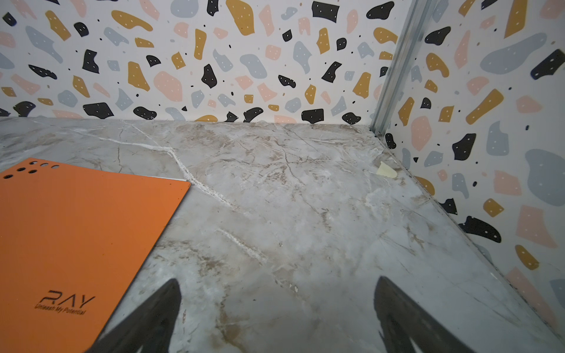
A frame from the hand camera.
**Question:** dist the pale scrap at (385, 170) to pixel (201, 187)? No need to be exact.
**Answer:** 30 cm.

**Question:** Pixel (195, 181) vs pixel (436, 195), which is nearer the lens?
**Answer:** Pixel (195, 181).

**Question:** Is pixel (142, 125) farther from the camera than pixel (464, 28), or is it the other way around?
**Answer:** Pixel (142, 125).

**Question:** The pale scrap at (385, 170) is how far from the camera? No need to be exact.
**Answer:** 34 cm.

